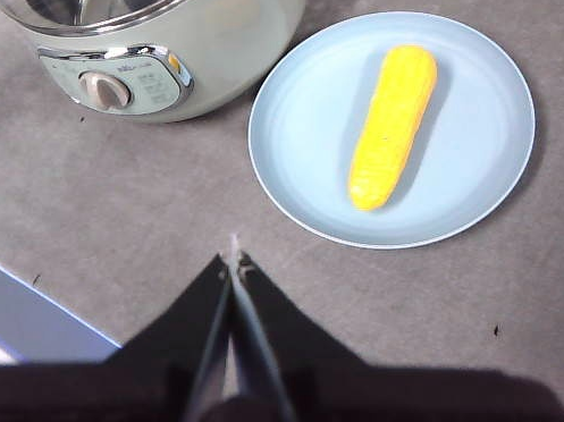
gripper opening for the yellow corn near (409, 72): 0.035 metres.
